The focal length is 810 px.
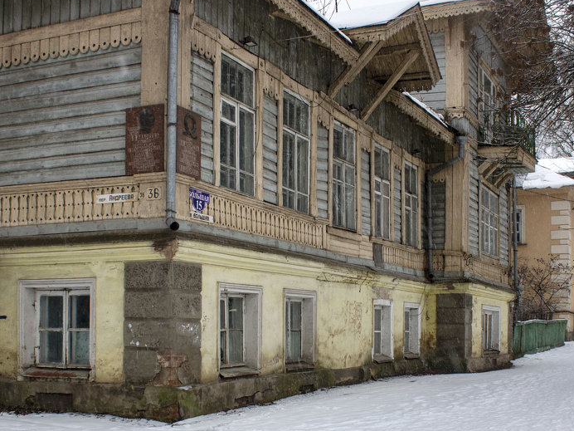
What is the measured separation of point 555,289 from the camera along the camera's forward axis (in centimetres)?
3672

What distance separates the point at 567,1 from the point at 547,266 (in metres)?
28.8

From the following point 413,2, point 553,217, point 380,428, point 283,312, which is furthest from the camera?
point 553,217

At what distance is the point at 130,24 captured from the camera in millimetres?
10446

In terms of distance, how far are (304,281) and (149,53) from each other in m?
4.95

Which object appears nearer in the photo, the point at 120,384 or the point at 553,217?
the point at 120,384

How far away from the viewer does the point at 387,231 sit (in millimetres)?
17956

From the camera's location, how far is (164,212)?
9841 millimetres

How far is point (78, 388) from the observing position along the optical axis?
10289mm

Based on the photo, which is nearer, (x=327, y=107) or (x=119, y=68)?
(x=119, y=68)

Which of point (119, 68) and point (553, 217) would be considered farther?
point (553, 217)

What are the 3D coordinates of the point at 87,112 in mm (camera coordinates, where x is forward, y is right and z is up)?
(10655, -2635, 1358)

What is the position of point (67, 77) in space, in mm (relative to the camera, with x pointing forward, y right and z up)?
(10869, -2956, 1854)

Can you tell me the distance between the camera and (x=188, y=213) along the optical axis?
33.2ft

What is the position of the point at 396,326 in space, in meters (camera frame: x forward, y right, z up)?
(17.95, 2.45, -2.48)

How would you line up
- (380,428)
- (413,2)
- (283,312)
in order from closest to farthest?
(380,428) < (283,312) < (413,2)

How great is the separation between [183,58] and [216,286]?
9.94 feet

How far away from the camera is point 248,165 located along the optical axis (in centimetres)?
1203

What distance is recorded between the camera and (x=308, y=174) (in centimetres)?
1409

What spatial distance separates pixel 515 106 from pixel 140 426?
6368mm

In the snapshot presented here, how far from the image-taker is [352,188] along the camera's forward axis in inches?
633

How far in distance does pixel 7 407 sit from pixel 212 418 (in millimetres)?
2869

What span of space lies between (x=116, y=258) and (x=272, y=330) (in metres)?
3.08
